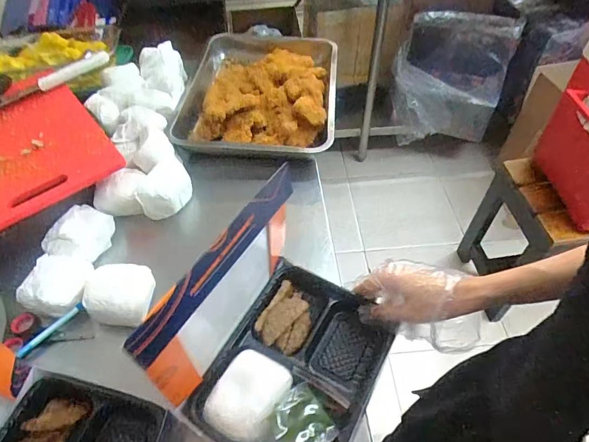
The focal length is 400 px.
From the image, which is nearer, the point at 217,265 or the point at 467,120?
the point at 217,265

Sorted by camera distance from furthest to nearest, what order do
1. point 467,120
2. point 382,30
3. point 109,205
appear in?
point 467,120 → point 382,30 → point 109,205

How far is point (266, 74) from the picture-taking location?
777 mm

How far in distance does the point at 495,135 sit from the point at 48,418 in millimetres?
1666

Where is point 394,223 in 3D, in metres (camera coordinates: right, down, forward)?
(0.452, 0.013, 1.824)

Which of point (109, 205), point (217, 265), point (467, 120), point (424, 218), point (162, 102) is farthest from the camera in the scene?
point (424, 218)

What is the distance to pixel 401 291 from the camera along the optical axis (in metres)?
0.441

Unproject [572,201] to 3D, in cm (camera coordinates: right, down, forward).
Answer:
(67.8, -4.7, 98.6)

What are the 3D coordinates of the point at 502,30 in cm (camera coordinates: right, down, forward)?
(77.1, -70.4, 149.9)

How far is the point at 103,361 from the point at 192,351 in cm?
14.7

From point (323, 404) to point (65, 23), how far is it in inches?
36.37

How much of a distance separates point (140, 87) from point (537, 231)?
109.8 cm

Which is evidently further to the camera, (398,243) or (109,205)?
(398,243)

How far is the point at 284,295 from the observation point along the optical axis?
1.675ft

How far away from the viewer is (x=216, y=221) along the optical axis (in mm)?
627

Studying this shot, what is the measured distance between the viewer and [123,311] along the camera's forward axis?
49.5 cm

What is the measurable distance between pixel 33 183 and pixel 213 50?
0.460 metres

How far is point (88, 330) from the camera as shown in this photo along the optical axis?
51.1 centimetres

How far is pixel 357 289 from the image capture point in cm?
50.2

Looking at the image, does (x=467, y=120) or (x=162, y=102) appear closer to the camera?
(x=162, y=102)

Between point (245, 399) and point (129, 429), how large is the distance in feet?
0.411

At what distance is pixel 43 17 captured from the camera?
857 millimetres

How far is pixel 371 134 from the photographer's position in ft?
5.610
